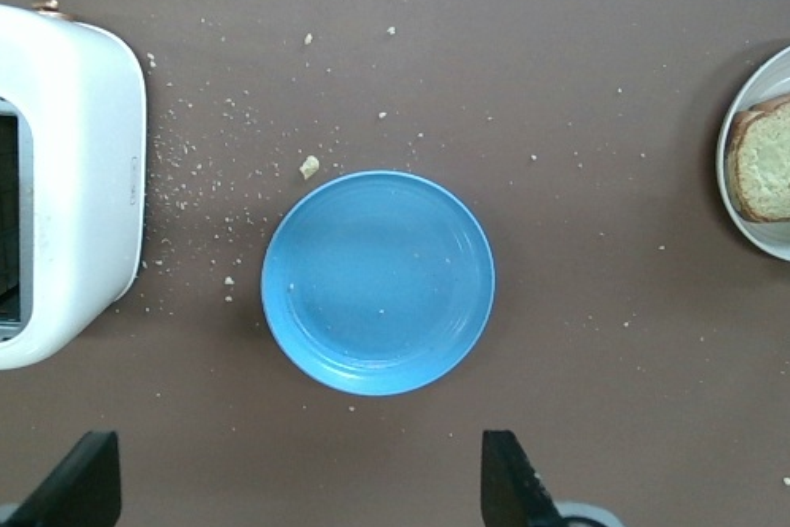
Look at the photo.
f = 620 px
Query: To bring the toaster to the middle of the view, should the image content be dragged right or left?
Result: Right
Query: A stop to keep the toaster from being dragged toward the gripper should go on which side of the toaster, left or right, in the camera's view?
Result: Right
